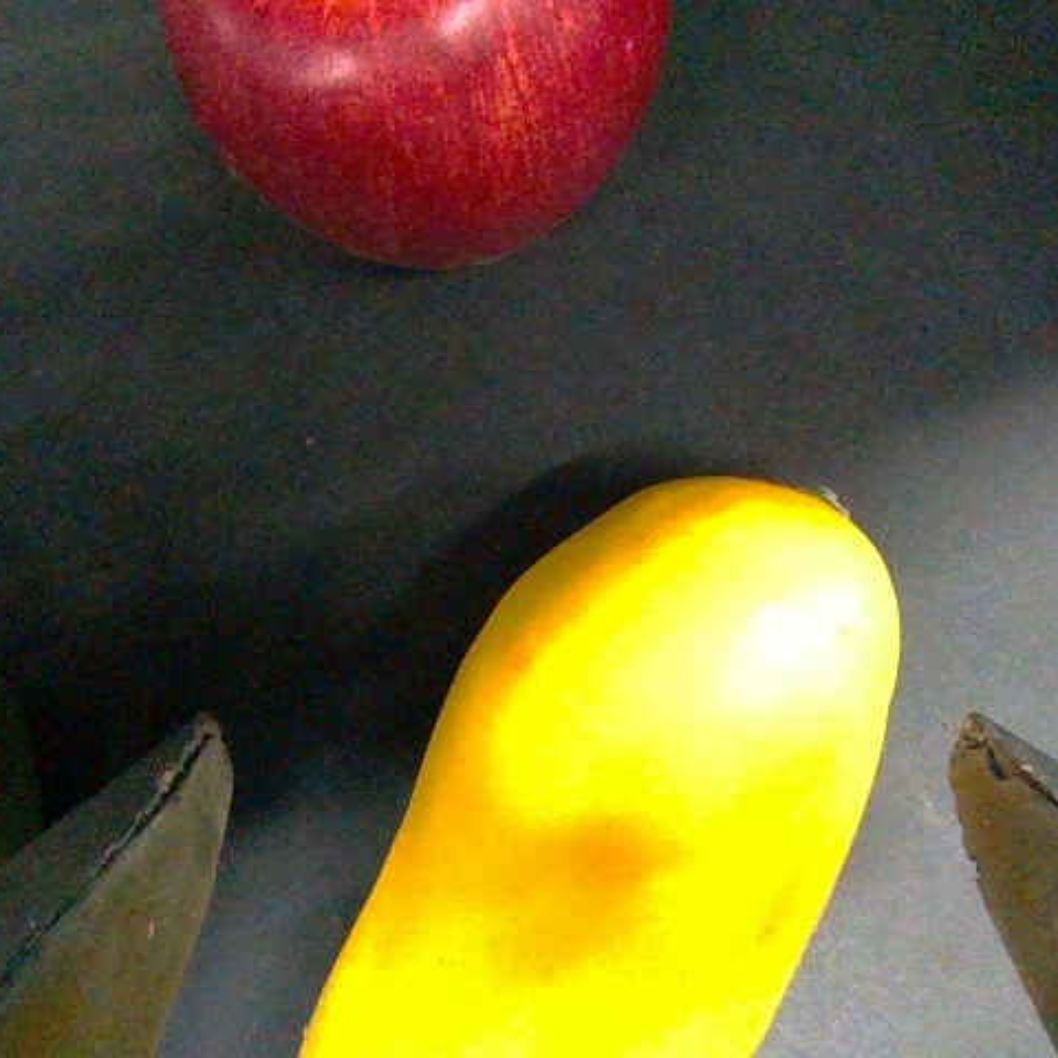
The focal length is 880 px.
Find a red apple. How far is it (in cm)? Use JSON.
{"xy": [417, 111], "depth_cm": 12.3}
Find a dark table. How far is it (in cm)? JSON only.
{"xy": [1030, 265], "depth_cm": 17.4}
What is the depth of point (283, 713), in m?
0.159
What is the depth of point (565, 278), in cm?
17.4
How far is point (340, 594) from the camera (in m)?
0.163
